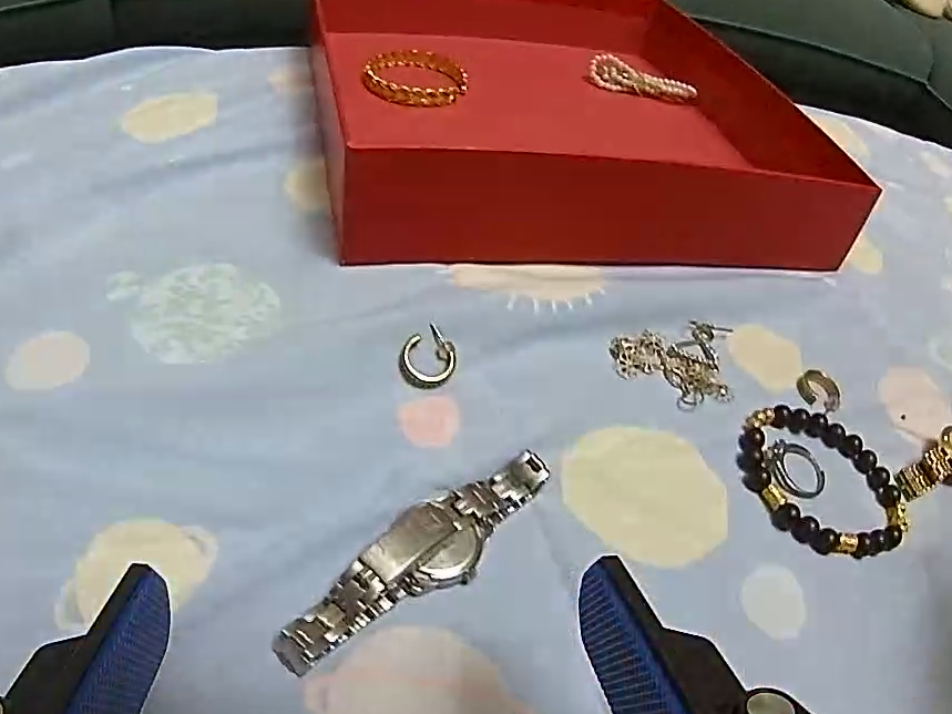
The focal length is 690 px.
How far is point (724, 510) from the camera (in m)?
0.19
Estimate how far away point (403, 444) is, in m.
0.20
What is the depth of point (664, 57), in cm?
39.3
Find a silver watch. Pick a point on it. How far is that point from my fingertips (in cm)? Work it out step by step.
Where the fingertips would meet: pixel (376, 578), depth ≈ 13.1 cm
Silver watch: pixel (412, 556), depth ≈ 17.2 cm
Forward = object depth - fingertip depth = 17.2 - 13.1 = 4.1 cm
Right of the fingertips ≈ 0.9 cm
Down from the fingertips ≈ 0.5 cm
Straight-line distance = √(forward² + right² + down²) = √(4.1² + 0.9² + 0.5²) = 4.2 cm
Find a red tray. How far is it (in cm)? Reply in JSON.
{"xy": [595, 220], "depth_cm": 23.8}
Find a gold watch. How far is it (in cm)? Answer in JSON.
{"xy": [940, 462], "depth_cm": 19.5}
